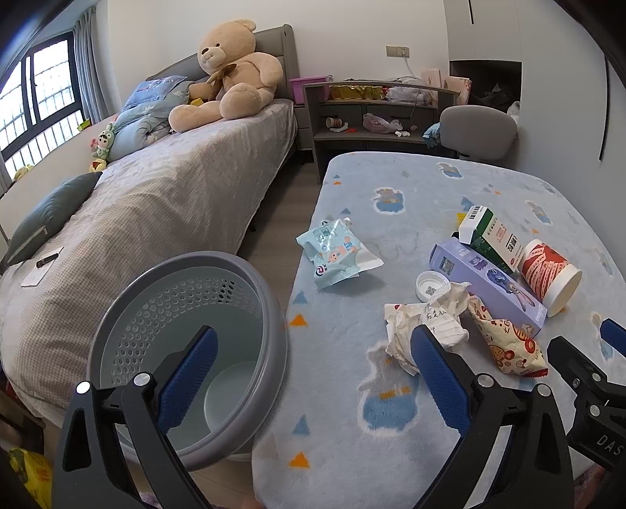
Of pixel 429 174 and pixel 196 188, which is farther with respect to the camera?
pixel 196 188

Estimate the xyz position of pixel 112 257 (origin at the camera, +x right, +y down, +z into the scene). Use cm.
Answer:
(-41.6, -2.1, 36.7)

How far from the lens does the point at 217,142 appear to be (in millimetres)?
700

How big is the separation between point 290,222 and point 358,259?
917mm

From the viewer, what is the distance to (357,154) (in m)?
0.541

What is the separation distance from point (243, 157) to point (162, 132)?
0.920 metres

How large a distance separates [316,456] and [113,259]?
0.502 m

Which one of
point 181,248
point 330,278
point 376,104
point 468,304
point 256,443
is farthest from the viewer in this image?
point 376,104

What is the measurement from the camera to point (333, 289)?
0.259m

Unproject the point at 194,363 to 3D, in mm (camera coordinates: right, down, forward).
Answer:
(-50, 40, 85)

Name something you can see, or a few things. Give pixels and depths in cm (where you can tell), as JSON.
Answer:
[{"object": "grey chair", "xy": [477, 133], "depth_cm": 65.3}, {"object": "bed", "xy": [137, 208], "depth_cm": 42.8}, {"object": "light-blue wrapper", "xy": [337, 255], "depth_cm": 25.5}, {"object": "grey perforated bin", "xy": [188, 333]}, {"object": "teddy bear", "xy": [231, 90], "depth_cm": 83.8}]

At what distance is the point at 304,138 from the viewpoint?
1.451 m

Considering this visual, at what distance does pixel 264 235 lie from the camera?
3.513 ft

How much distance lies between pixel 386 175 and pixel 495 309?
34.2 cm

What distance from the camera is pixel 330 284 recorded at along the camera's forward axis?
24.9 centimetres

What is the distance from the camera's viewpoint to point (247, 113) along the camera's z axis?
0.937 metres

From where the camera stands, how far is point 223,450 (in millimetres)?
129

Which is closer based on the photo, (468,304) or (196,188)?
(468,304)
